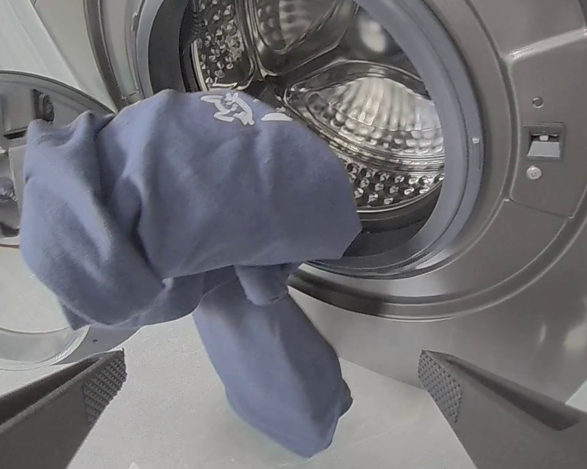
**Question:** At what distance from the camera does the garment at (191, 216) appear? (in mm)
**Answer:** around 145 millimeters

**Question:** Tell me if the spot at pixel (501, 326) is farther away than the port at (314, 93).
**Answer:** no

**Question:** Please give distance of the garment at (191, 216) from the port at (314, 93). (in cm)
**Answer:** around 47.5 centimeters

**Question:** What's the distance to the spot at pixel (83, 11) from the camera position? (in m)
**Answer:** around 0.230 meters

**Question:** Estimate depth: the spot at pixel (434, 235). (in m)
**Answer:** around 0.226 meters

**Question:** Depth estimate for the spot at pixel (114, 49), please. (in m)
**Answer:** around 0.269 meters

